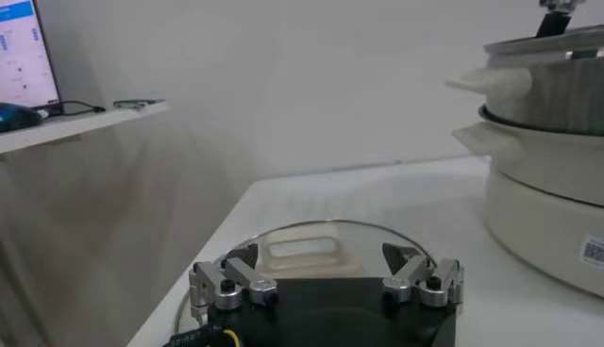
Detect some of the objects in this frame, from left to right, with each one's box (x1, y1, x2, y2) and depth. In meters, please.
1. black computer mouse: [0, 103, 42, 133], 0.396 m
2. computer monitor: [0, 0, 60, 113], 0.642 m
3. glass pot lid: [174, 221, 434, 333], 0.315 m
4. metal steamer pot: [447, 25, 604, 137], 0.240 m
5. white electric cooker: [447, 25, 604, 296], 0.259 m

